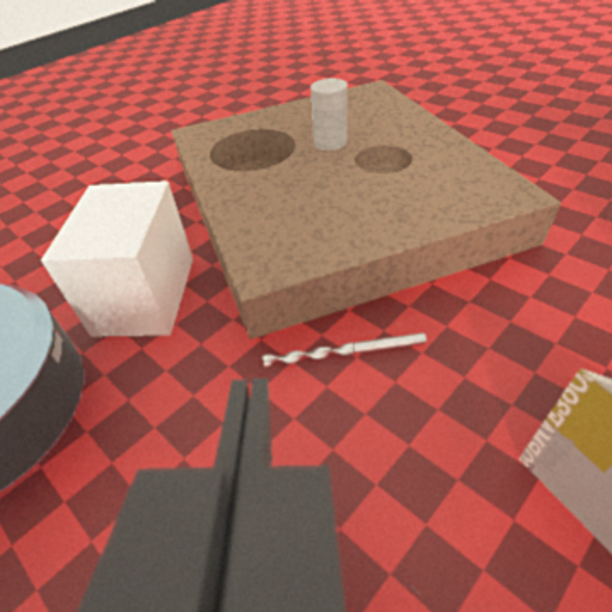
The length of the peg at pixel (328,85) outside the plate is 3.0 cm.
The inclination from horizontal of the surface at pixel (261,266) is 0°.
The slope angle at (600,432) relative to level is 90°.
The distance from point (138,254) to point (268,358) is 6.3 cm.
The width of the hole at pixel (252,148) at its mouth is 5.0 cm.
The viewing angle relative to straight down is 44°.
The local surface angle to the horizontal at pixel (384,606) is 0°.
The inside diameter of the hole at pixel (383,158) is 3.0 cm.
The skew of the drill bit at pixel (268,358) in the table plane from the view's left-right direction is 8°.
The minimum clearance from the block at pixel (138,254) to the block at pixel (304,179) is 1.2 cm.
